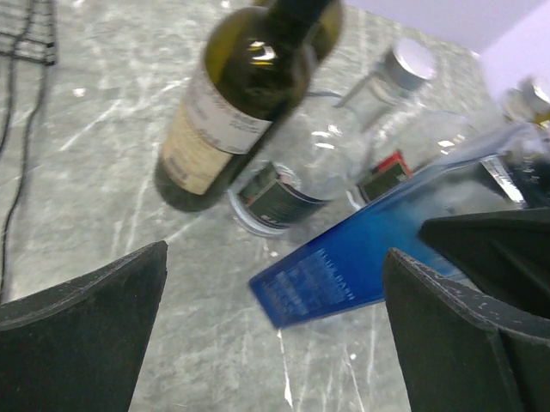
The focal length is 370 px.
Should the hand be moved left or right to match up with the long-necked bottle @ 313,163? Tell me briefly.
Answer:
Right for the long-necked bottle @ 313,163.
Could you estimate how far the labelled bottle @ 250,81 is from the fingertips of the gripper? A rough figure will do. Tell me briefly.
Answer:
Something like 118 millimetres.
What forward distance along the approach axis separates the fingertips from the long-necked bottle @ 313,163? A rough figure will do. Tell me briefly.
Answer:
Looks like 138 millimetres.
